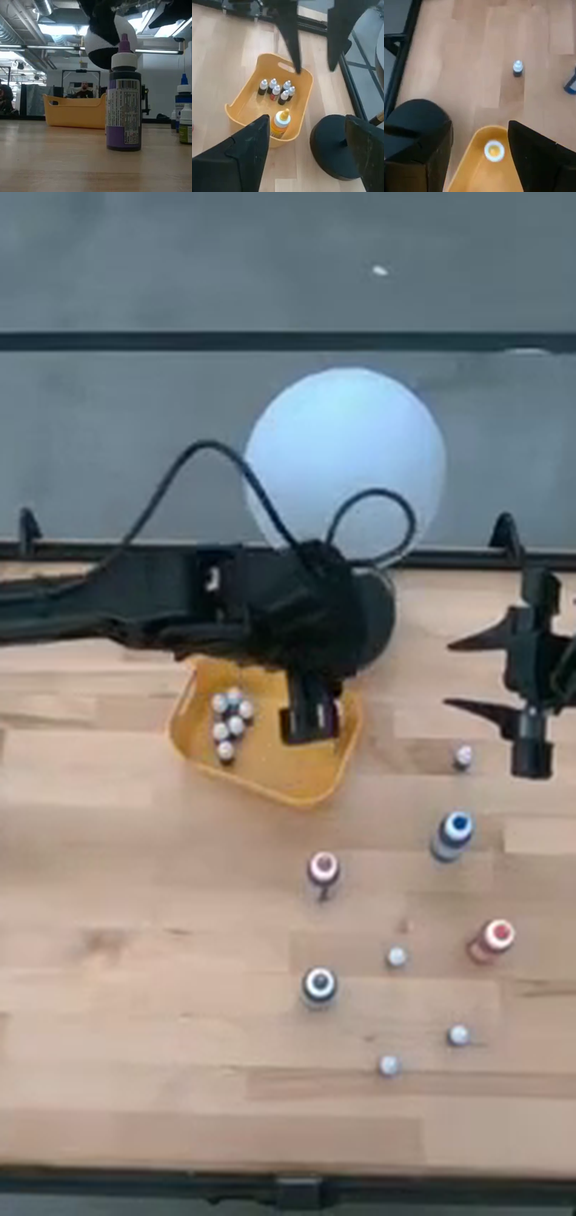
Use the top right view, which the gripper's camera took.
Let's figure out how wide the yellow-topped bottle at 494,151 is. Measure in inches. 1.1
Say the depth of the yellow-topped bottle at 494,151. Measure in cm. 22.9
